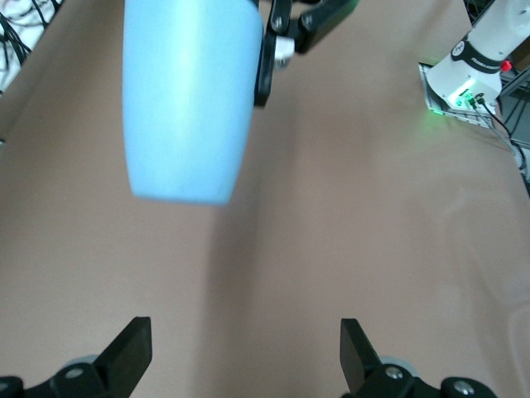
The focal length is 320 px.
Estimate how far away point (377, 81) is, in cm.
87.1
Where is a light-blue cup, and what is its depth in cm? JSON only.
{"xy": [192, 50], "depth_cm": 16.8}
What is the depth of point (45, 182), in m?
0.52
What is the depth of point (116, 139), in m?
0.58
